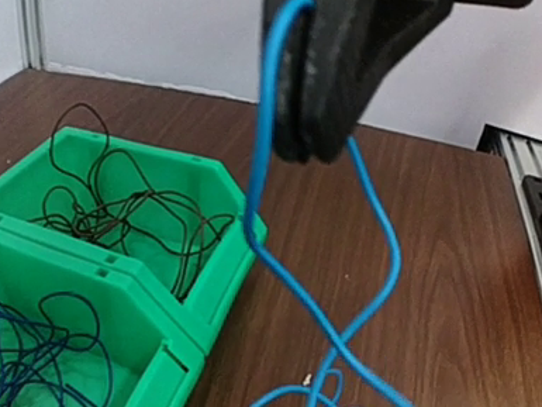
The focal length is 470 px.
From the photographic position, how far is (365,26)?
0.07 m

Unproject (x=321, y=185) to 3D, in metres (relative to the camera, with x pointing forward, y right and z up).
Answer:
(0.459, 0.049, 0.018)

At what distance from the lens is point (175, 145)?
0.50m

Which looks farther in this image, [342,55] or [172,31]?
[172,31]

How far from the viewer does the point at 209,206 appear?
1.126 feet

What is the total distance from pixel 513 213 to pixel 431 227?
106 millimetres

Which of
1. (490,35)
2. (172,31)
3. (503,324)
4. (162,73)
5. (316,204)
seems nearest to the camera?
(503,324)

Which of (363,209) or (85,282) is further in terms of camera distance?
(363,209)

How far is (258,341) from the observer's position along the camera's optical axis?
30.8cm

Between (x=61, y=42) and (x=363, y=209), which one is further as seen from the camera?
(x=61, y=42)

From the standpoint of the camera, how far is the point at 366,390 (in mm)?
280

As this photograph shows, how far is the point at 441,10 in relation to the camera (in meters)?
0.11

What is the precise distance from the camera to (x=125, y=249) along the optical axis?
36.6cm

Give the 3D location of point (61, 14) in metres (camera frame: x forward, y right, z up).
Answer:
(0.653, -0.333, 0.287)

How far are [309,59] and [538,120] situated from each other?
2.010 ft

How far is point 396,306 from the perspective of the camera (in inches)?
13.31

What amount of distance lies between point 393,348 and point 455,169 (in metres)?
0.27

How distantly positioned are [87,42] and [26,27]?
114mm

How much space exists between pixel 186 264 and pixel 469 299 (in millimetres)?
223

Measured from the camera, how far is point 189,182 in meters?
0.34

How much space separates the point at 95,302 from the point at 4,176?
0.416ft

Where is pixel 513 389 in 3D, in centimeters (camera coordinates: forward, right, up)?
(27.8, 16.3, -12.9)

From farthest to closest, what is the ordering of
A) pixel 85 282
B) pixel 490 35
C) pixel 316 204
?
1. pixel 490 35
2. pixel 316 204
3. pixel 85 282
